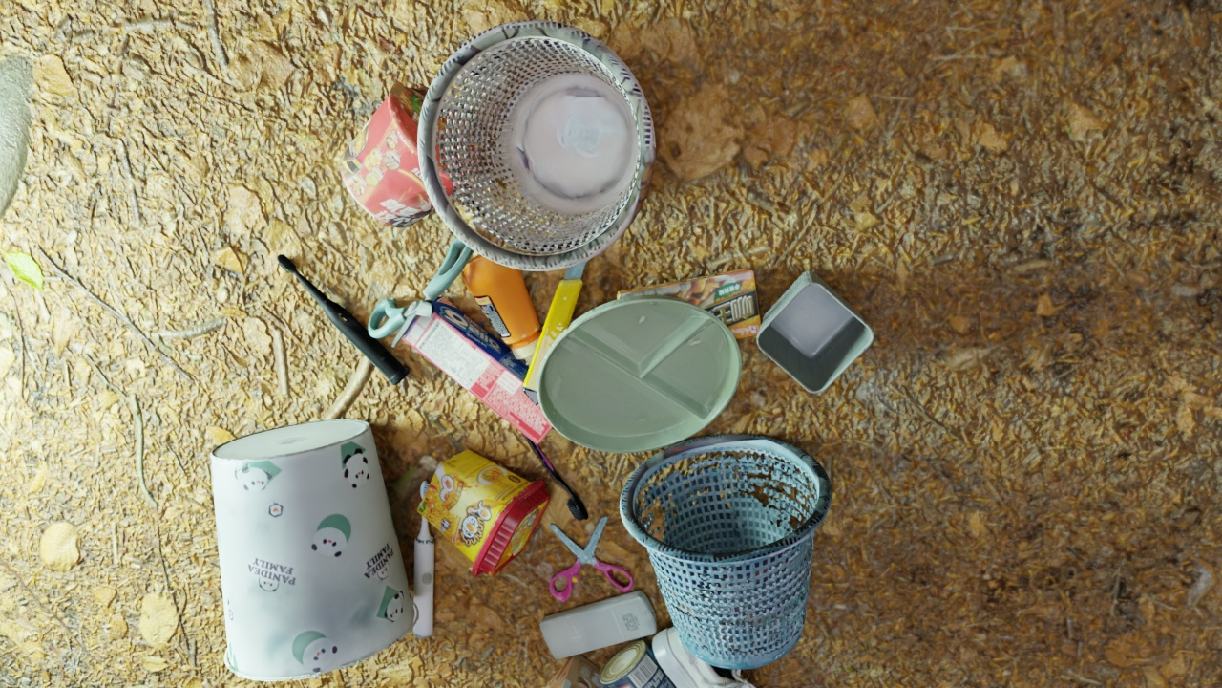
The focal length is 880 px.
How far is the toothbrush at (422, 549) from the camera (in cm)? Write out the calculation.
Edge pixels: (426, 481), (422, 638)
Physical size parallel to the image plane ≈ 20.5 cm
Apparent size = √((426 − 422)² + (638 − 481)²) = 157 px
Distance = focal length × physical size / apparent size = 880 × 20.5 / 157 = 114.9 cm
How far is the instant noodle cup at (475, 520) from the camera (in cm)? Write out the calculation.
Edge pixels: (444, 460), (522, 549)
Physical size parallel to the image plane ≈ 14.4 cm
Apparent size = √((522 − 444)² + (549 − 460)²) = 118 px
Distance = focal length × physical size / apparent size = 880 × 14.4 / 118 = 107.4 cm
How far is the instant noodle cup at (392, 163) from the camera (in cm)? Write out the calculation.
Edge pixels: (393, 84), (404, 227)
Physical size parallel to the image plane ≈ 15.7 cm
Apparent size = √((404 − 393)² + (227 − 84)²) = 143 px
Distance = focal length × physical size / apparent size = 880 × 15.7 / 143 = 96.6 cm
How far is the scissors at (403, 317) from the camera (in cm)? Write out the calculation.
Edge pixels: (371, 337), (471, 250)
Physical size parallel to the image plane ≈ 15.3 cm
Apparent size = √((471 − 371)² + (337 − 250)²) = 133 px
Distance = focal length × physical size / apparent size = 880 × 15.3 / 133 = 101.2 cm
